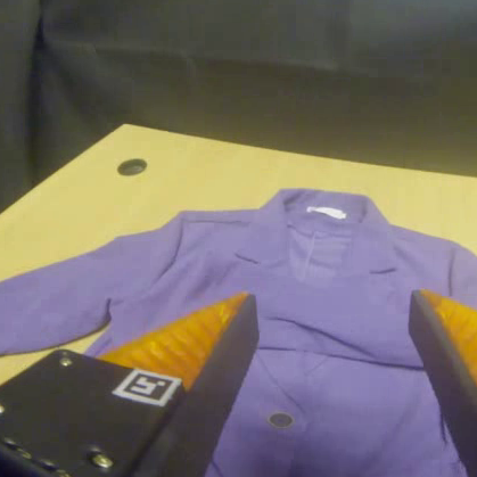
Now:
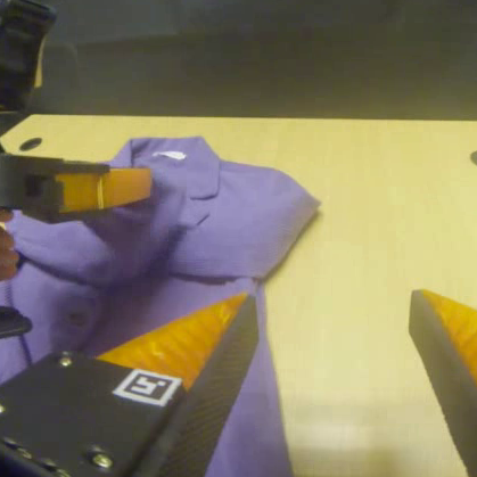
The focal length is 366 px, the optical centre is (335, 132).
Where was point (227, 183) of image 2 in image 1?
[404, 257]
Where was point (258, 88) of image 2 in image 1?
[417, 139]
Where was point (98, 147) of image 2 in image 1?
[224, 184]
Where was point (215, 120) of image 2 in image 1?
[360, 166]
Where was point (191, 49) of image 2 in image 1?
[349, 87]
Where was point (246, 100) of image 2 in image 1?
[399, 150]
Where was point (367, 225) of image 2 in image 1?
out of view
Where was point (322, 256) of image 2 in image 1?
out of view
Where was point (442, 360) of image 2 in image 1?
on the gripper
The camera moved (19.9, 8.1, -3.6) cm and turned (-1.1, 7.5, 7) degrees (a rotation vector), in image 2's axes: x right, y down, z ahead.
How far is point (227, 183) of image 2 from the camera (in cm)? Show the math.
Match in image 1: (404, 257)
Lens distortion: too large to triangulate
Depth by eye ~ 48.1 cm
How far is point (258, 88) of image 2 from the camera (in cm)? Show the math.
Match in image 1: (417, 139)
Lens distortion: too large to triangulate
Depth by eye ~ 65.7 cm
